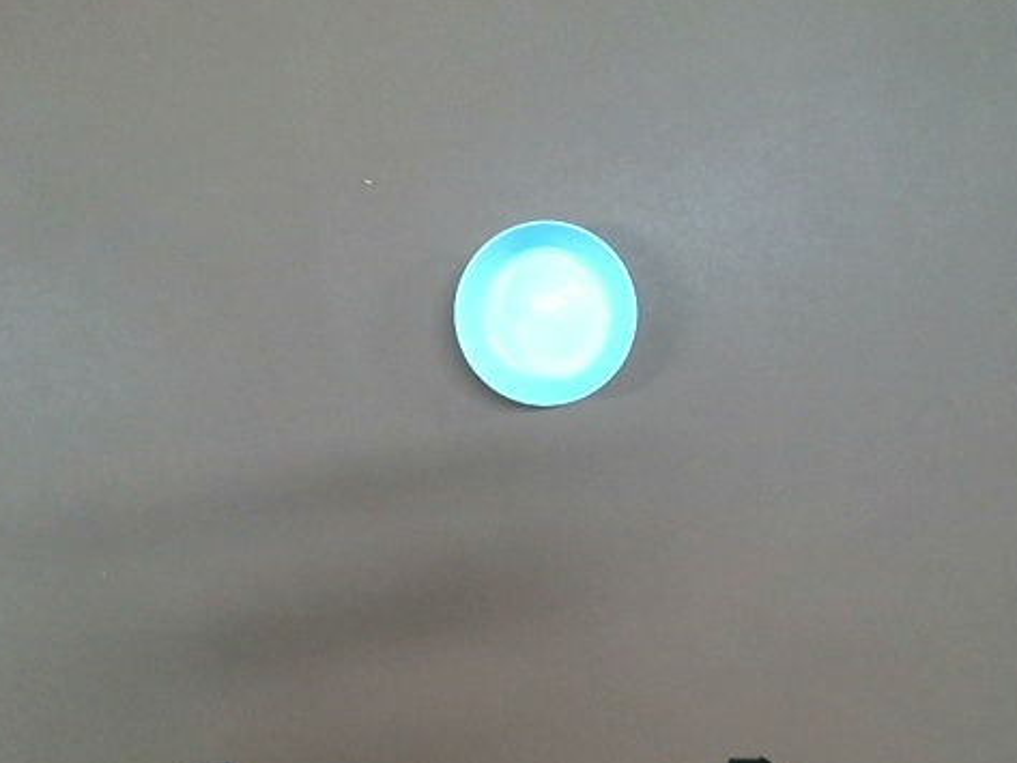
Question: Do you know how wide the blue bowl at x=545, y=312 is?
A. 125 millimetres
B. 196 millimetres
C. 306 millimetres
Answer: A. 125 millimetres

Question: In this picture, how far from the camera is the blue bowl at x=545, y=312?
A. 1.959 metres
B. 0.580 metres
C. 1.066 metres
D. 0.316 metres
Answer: B. 0.580 metres

